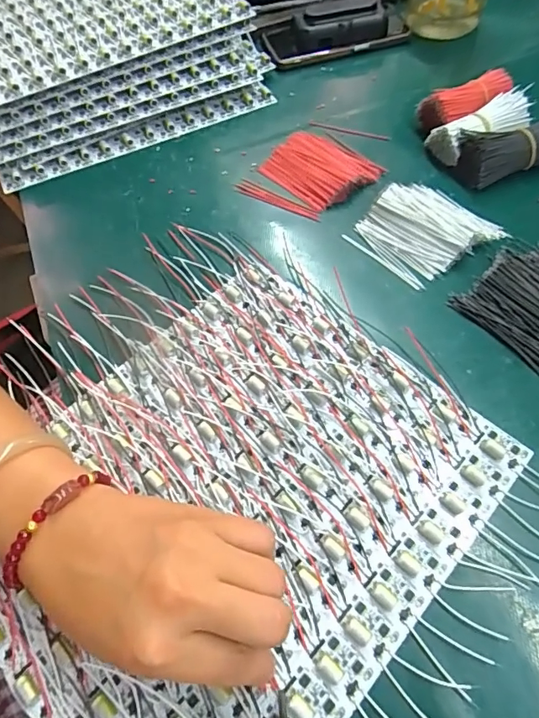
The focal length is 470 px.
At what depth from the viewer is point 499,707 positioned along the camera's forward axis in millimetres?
228

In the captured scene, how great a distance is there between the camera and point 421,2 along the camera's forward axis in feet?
1.81

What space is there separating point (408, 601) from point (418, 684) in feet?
0.12

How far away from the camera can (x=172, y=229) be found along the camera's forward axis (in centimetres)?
40.7

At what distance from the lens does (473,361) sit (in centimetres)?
32.9

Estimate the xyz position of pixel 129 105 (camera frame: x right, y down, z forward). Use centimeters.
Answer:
(-13.9, -25.3, 46.6)

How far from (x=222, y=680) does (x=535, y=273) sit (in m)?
0.33

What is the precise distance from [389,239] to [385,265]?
0.03 meters

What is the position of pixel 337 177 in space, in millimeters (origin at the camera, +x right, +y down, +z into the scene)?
(61, -161, 414)

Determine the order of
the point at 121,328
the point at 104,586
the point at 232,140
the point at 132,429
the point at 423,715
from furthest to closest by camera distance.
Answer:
the point at 232,140 → the point at 121,328 → the point at 132,429 → the point at 423,715 → the point at 104,586

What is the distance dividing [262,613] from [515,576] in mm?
151

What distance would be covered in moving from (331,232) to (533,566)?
28.0 cm

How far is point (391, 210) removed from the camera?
391 mm

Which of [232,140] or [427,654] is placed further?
[232,140]

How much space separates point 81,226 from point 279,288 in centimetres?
19.7

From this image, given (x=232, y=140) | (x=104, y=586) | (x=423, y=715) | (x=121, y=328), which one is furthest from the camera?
(x=232, y=140)

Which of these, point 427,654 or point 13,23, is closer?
point 427,654

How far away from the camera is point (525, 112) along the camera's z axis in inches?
16.53

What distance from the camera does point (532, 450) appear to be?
29.2cm

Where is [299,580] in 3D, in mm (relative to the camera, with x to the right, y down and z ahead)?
(17, 124, 260)

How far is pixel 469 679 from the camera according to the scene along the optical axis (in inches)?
9.17

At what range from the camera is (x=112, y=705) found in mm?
234
